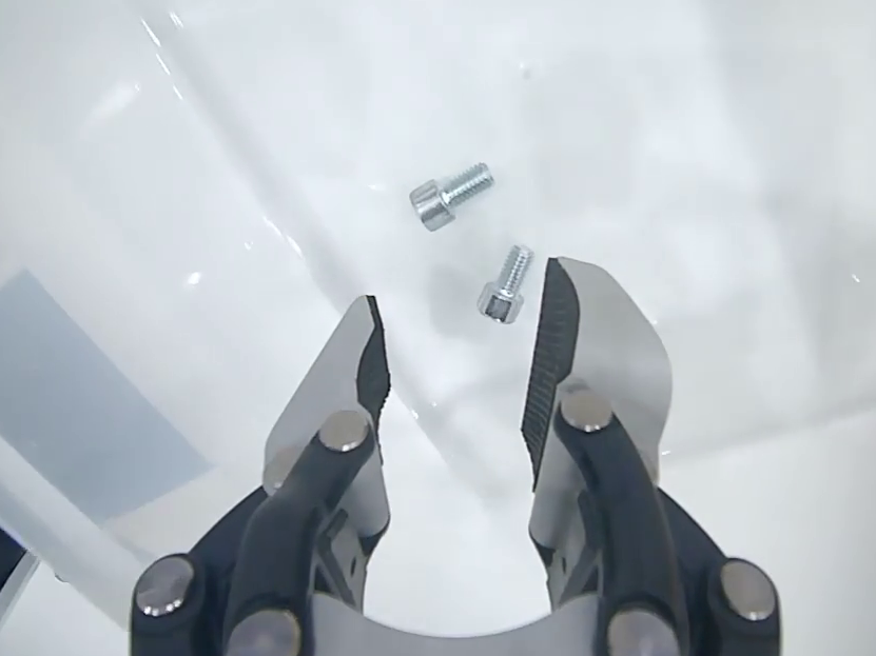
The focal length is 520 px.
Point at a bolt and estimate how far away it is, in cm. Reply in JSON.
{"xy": [508, 283], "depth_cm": 16.4}
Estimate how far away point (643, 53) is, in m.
0.127
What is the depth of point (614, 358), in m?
0.097
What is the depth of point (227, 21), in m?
0.137
